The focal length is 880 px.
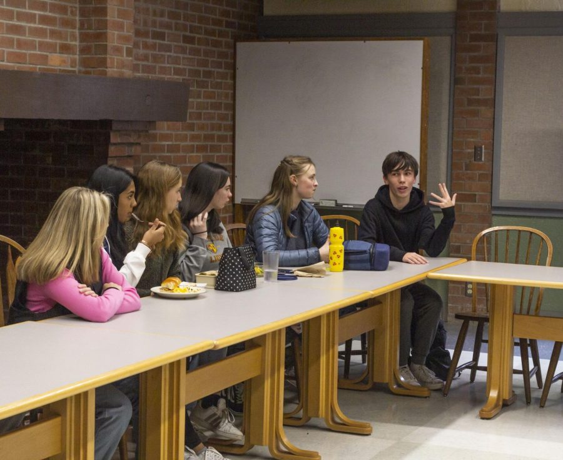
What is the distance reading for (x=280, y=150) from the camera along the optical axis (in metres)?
6.36

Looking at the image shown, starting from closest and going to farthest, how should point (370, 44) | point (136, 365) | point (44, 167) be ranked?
point (136, 365)
point (44, 167)
point (370, 44)

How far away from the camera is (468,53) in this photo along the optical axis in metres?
6.12

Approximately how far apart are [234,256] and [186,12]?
9.52ft

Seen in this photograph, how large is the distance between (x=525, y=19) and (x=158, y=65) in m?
2.50

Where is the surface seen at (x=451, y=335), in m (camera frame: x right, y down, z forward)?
(1.14, 0.71, 5.92)

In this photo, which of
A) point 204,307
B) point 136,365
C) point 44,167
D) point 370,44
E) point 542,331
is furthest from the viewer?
point 370,44

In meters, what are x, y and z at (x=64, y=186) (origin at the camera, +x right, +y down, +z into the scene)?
(-1.26, -0.25, 5.09)

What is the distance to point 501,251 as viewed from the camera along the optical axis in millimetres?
6066

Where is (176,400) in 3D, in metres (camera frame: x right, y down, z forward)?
(-0.34, 0.55, 2.85)

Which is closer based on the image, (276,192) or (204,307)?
(204,307)

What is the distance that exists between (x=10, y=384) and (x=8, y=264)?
148 cm

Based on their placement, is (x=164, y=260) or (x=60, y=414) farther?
(x=164, y=260)

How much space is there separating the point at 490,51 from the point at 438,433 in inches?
123

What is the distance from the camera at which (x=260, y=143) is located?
639 centimetres

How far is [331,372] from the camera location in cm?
383

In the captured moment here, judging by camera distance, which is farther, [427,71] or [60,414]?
[427,71]

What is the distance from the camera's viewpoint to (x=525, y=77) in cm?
604

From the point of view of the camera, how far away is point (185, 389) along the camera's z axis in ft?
9.55

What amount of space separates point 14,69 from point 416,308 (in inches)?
95.6

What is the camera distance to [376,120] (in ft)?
20.1

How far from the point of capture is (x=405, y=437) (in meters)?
3.84

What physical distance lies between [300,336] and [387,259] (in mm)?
569
